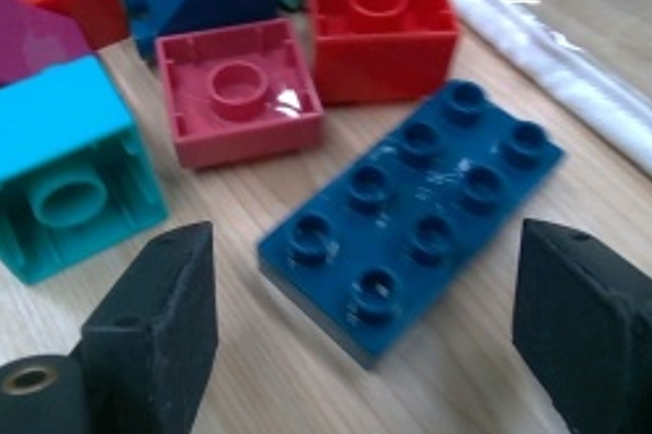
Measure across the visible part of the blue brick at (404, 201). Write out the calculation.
Real span ~ 2.9 cm
Edges: (361, 158), (465, 262)
Apparent span = sqrt((465 - 361)**2 + (262 - 158)**2) = 147 px
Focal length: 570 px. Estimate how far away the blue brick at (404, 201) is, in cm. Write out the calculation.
Depth = focal length * real span / apparent span = 570 * 2.9 / 147 = 11.2 cm
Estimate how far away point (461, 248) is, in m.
0.110
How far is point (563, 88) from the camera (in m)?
0.141
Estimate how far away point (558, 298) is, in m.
0.082
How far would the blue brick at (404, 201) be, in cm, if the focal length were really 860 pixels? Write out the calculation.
Depth = focal length * real span / apparent span = 860 * 2.9 / 147 = 17.0 cm
